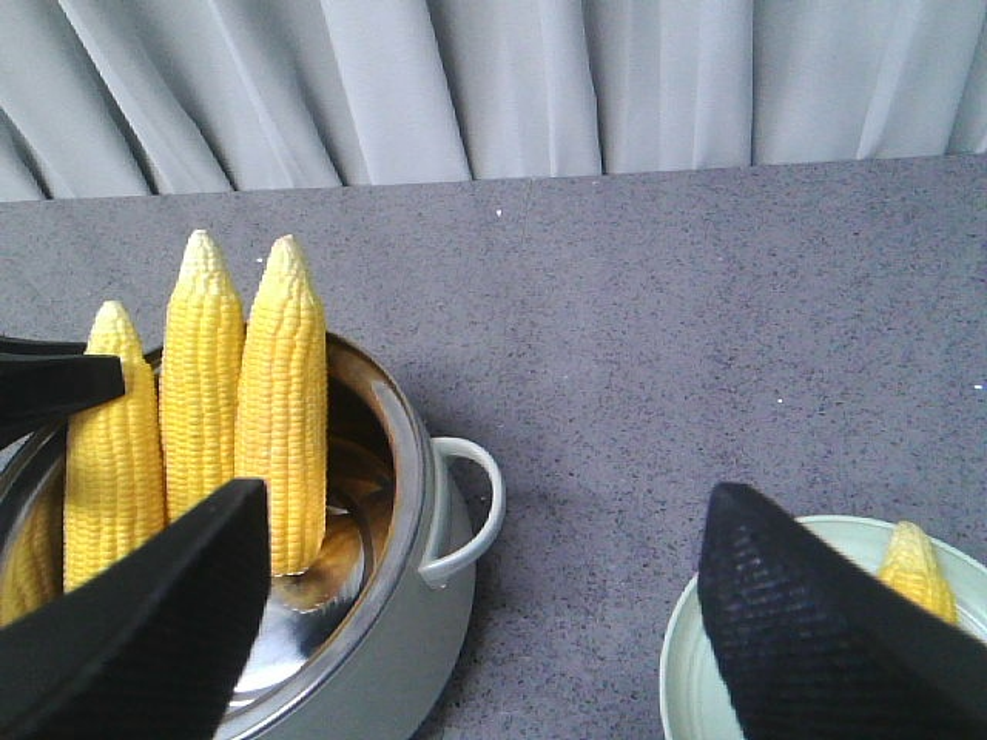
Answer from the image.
You point straight at the pot seen at <361, 669> after moving 53mm to the left and 174mm down.
For the fingertips to be even with the white plate seen at <697, 713>, the arm must advance 197mm.
The approach-axis offset between the TCP and the corn seen at <279, 446> is 251mm.
The forward offset of the pot seen at <361, 669> from the gripper's fingertips along the tool axis is 155mm.
The off-center distance of the corn seen at <279, 446> from the gripper centerline is 107mm to the left.
The up/down offset of the white plate seen at <697, 713> from the tool axis, in the end effector's frame, is 244mm down.
From the hand's current position, the white plate seen at <697, 713> is to the right.
